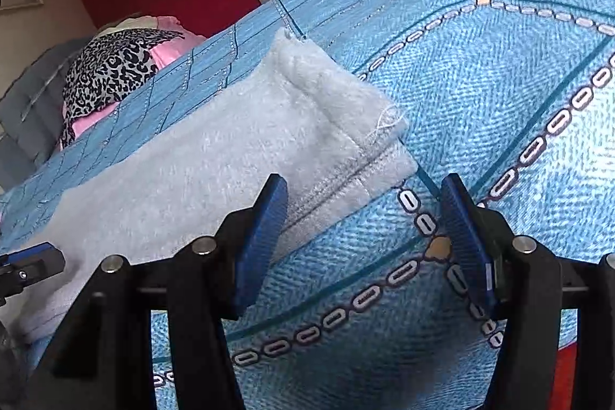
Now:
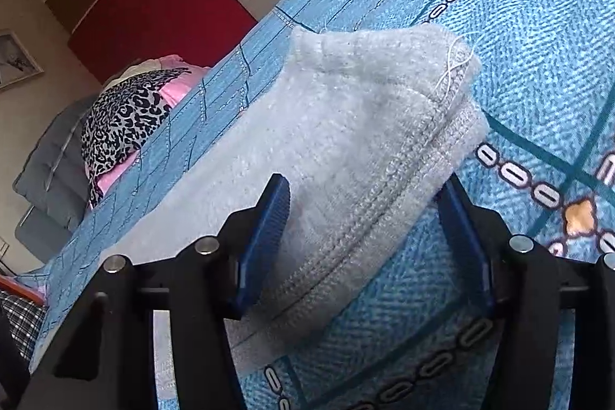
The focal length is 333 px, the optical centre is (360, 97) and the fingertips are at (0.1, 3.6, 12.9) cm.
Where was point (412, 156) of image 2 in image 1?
[336, 182]
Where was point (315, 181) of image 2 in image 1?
[258, 173]
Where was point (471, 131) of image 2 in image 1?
[388, 164]
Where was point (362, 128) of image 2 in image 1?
[307, 148]
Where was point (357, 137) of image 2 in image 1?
[301, 152]
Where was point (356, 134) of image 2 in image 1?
[301, 150]
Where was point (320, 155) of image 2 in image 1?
[268, 153]
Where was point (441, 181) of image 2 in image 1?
[353, 200]
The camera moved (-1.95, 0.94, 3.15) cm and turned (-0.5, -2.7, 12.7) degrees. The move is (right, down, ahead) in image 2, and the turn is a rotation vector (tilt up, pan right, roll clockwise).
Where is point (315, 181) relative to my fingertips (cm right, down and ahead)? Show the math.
In image 1: (258, 173)
Lens distortion: too large to triangulate
Estimated depth ≈ 13.6 cm
Right of the camera = (x - centre x) · depth / focal length = (315 - 360) · 13.6 / 333 = -1.8 cm
Down from the camera = (y - centre y) · depth / focal length = (181 - 97) · 13.6 / 333 = 3.4 cm
From the fingertips = (right, down, depth) - fingertips = (-1.8, 3.4, 13.6) - (0.1, 3.6, 12.9) = (-1.9, -0.2, 0.7) cm
Would the fingertips close on that exact spot? maybe
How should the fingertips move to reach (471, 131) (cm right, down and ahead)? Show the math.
In image 1: (388, 164)
Lens distortion: too large to triangulate
Estimated depth ≈ 11.3 cm
Right of the camera = (x - centre x) · depth / focal length = (471 - 360) · 11.3 / 333 = 3.8 cm
Down from the camera = (y - centre y) · depth / focal length = (131 - 97) · 11.3 / 333 = 1.2 cm
From the fingertips = (right, down, depth) - fingertips = (3.8, 1.2, 11.3) - (0.1, 3.6, 12.9) = (3.7, -2.4, -1.6) cm
Would the fingertips close on that exact spot? no
